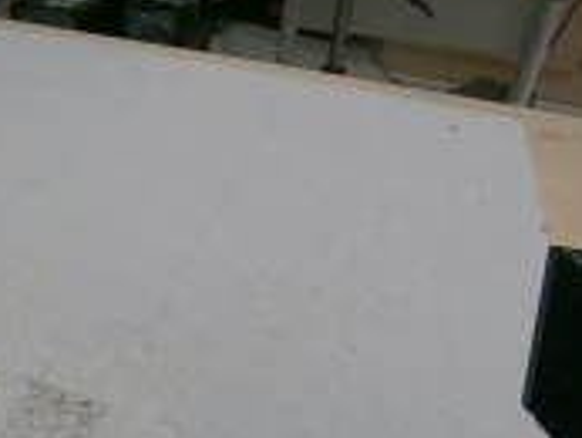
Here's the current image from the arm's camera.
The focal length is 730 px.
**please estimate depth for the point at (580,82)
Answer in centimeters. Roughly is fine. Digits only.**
247

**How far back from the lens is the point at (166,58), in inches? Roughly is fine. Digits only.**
17

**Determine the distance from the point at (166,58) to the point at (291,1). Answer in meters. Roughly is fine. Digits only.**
1.42

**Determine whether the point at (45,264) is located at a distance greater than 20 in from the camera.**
no

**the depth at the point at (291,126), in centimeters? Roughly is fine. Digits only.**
37

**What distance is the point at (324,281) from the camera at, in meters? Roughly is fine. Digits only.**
0.25

